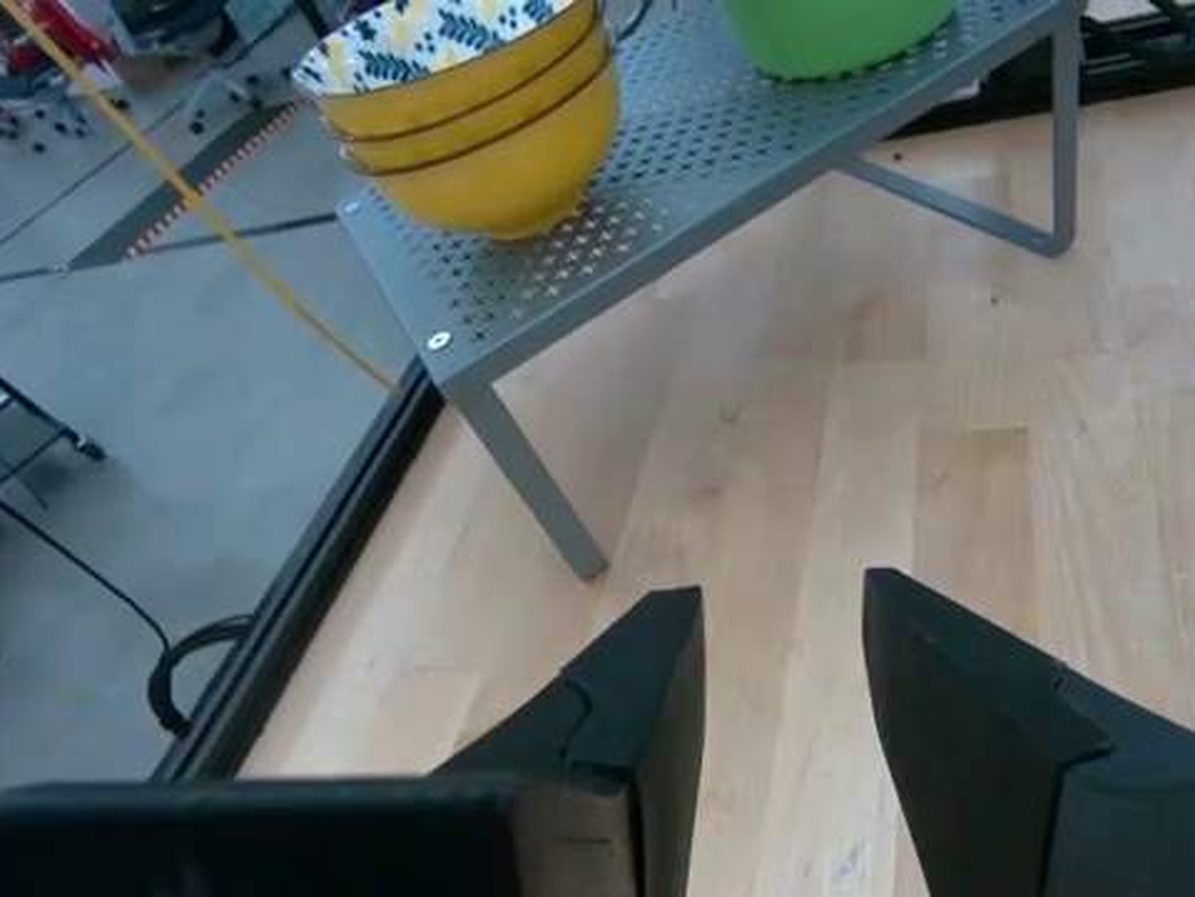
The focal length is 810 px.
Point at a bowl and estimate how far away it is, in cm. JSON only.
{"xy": [434, 140], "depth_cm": 27.5}
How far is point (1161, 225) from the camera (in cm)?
41.5
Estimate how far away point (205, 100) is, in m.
4.076
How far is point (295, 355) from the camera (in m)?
2.294
